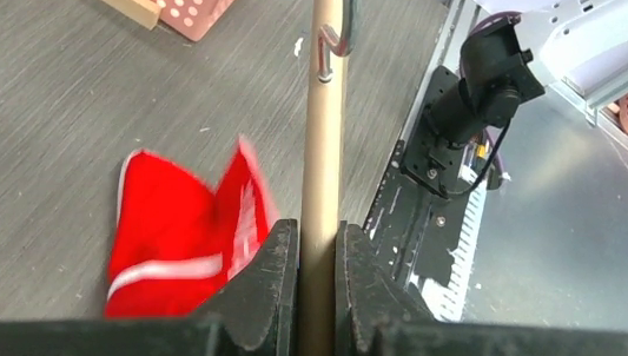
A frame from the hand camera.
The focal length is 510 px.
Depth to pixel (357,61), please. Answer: Around 0.613 m
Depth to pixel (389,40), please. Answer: Around 0.663 m
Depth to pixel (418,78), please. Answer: Around 0.658 m
